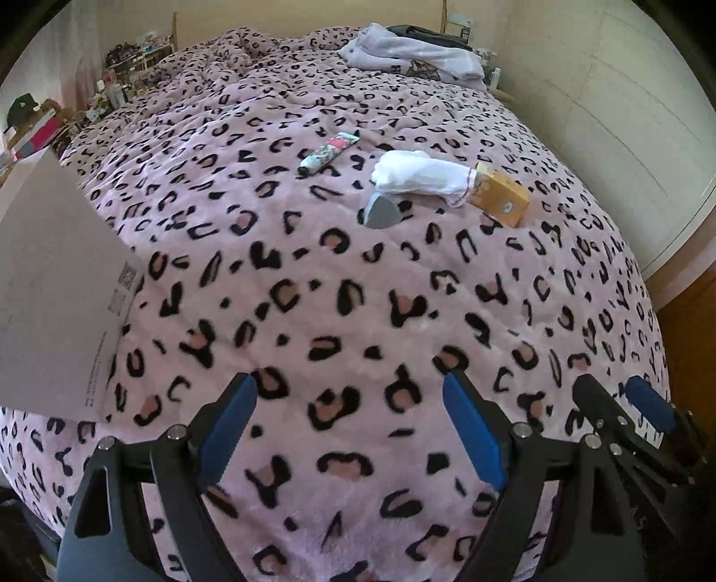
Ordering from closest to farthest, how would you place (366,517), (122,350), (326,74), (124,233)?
(366,517)
(122,350)
(124,233)
(326,74)

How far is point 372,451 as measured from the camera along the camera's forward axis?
0.197 meters

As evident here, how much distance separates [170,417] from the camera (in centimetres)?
19.6

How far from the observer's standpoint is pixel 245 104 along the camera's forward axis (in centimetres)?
42.3

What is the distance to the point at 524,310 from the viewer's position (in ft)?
0.885

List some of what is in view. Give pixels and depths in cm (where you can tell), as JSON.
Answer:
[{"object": "floral tube", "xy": [329, 151], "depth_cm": 34.8}, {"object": "pink leopard-print bedspread", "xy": [358, 291], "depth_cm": 25.7}, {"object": "white box", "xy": [49, 295]}, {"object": "orange box", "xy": [500, 199], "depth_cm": 29.3}, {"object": "white sock", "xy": [418, 178], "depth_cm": 28.5}]

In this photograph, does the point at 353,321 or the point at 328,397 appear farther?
the point at 353,321

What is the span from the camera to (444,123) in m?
0.461

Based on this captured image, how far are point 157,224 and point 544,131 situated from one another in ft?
5.418

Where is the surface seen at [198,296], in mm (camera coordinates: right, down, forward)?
(-151, -3, 245)

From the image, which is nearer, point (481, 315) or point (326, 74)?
point (481, 315)

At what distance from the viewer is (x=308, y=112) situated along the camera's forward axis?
436 millimetres

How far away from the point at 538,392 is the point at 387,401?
0.531 ft

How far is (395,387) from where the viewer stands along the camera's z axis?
0.220 meters

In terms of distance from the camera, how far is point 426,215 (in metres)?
0.305

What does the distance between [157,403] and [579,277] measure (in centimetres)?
53.4

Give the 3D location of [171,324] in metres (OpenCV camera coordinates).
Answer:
(-0.179, 0.024, 0.234)

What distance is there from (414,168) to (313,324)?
0.205 meters
